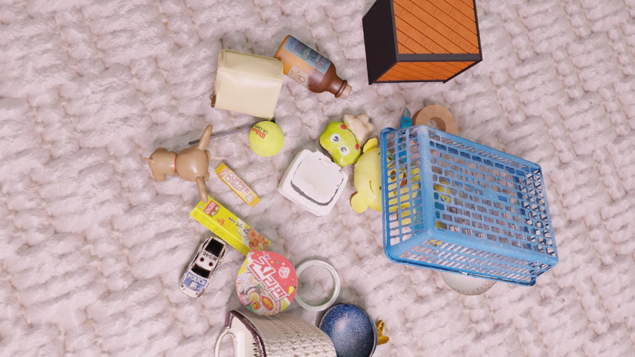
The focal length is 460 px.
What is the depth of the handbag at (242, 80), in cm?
81.8
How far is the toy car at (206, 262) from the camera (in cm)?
80.0
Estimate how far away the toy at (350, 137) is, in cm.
88.7
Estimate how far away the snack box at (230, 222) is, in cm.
81.5
